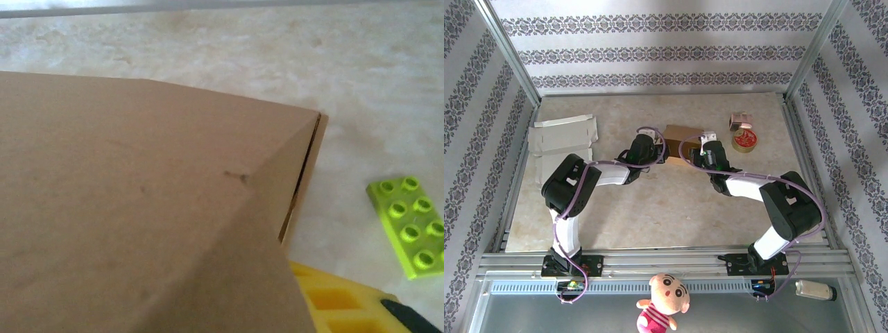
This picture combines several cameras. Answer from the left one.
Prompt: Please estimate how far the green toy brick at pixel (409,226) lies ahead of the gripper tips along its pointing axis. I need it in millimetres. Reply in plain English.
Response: 64 mm along the approach axis.

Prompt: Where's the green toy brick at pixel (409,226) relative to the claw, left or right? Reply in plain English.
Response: Right, judging by the image.

